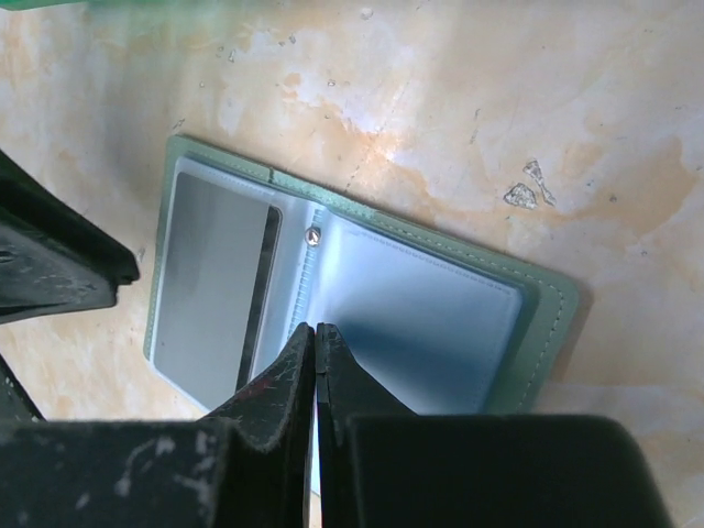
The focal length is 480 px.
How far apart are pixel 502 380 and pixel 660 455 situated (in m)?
0.038

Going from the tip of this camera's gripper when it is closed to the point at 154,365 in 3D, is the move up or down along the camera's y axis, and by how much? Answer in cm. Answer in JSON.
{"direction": "down", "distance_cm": 2.6}

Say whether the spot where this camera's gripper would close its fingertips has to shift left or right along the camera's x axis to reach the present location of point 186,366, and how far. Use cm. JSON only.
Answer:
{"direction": "left", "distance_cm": 6.2}

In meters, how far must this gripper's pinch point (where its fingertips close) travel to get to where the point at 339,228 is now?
0.033

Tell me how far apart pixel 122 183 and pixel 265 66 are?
0.332ft

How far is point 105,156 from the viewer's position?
22.5 centimetres

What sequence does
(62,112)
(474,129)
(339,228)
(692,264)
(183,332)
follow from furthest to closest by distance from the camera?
(62,112) > (183,332) > (339,228) > (474,129) > (692,264)

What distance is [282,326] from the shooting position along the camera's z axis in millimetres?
168

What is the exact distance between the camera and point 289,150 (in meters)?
0.160

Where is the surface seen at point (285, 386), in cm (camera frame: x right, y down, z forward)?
(-1.3, 2.4, 9.3)

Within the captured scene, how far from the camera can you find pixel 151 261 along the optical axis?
0.702ft

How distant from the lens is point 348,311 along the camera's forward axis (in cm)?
15.1

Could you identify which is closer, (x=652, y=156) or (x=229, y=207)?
(x=652, y=156)

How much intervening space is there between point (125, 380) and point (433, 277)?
0.185 metres

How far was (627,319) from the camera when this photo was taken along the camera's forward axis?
0.365ft

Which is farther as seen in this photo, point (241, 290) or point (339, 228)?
point (241, 290)

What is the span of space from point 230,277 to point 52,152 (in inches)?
6.15

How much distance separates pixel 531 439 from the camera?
33 millimetres

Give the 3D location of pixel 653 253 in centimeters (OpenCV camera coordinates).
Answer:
(6.6, -0.2, 10.7)

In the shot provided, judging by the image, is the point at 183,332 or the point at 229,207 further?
the point at 183,332

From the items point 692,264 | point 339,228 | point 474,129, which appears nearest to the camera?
point 692,264

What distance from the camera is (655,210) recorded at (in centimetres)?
10.6

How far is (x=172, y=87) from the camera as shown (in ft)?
0.625

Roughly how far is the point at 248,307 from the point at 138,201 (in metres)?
0.084

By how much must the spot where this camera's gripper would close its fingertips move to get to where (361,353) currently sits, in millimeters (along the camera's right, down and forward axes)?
(13, 7, 1)

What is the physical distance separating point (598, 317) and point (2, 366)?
0.391 metres

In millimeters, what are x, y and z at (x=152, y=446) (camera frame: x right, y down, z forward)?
(-14, 12, 32)
